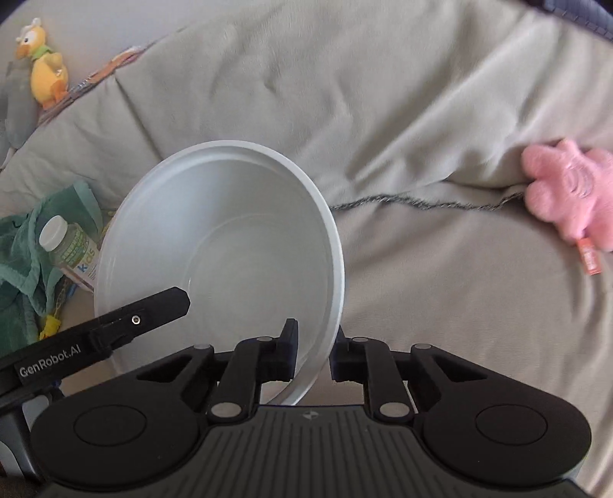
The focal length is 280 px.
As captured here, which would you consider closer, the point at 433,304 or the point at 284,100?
the point at 433,304

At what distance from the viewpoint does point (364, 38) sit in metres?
0.241

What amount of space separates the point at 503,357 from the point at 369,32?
36.3 cm

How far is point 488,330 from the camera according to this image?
9.52 inches

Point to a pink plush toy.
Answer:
(567, 195)

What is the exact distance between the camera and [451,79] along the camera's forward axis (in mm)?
251

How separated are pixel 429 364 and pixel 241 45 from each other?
0.353m

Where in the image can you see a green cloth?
(23,261)

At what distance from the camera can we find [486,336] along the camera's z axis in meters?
0.239

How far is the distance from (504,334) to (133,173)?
1.989 feet

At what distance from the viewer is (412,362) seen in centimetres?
8.2

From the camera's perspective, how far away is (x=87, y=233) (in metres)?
0.439

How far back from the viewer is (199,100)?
1.058 ft

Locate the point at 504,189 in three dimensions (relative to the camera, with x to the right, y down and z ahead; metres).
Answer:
(0.265, -0.093, 0.322)

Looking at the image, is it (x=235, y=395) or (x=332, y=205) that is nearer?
(x=235, y=395)

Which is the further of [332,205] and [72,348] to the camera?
[332,205]

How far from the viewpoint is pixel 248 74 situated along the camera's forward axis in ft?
0.948

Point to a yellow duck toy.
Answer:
(42,73)

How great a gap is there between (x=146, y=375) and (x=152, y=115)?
0.419m

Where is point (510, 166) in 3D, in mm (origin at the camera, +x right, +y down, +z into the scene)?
(276, -126, 313)
